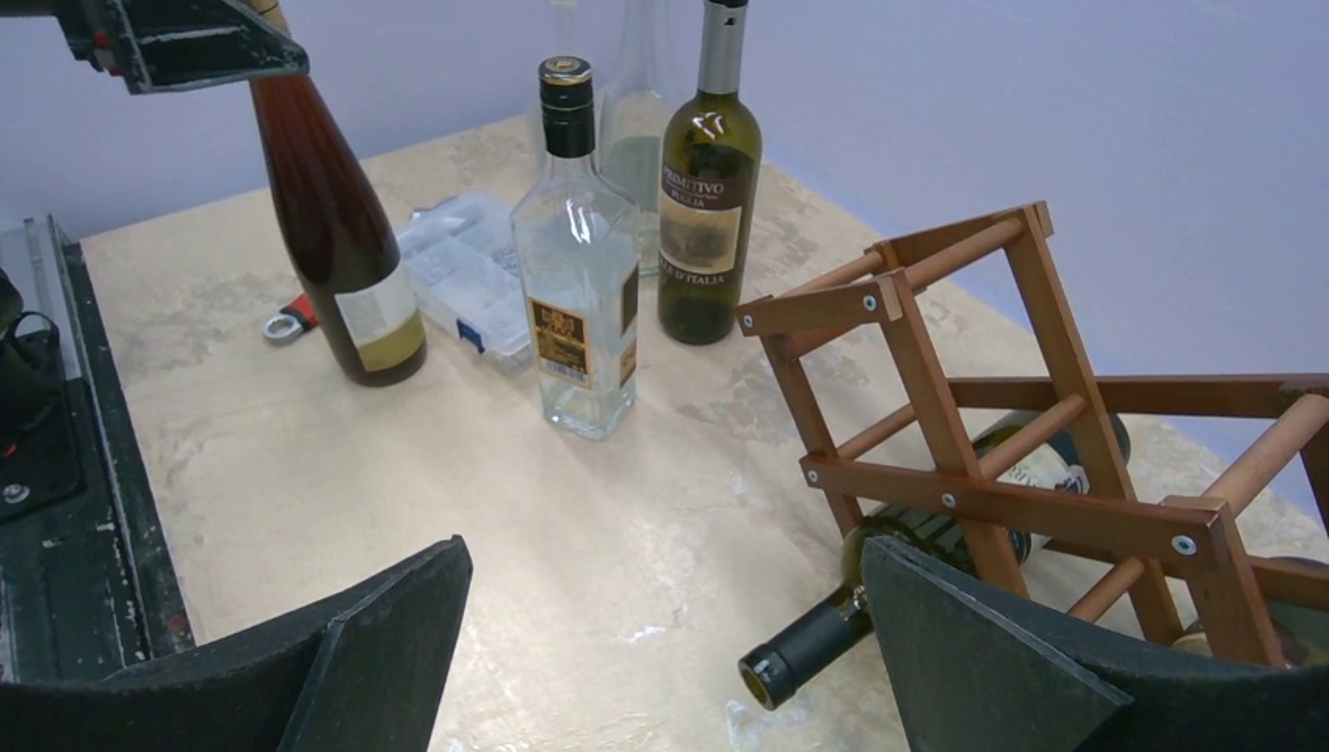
Would the wine bottle at (339,235) be on the left or right hand side of a person looking over the camera's shoulder?
Options: right | left
=> left
Say someone nudges the wine rack at (1174,539) straight toward the middle of the picture. Would it slide left or right?
Options: left | right
=> left
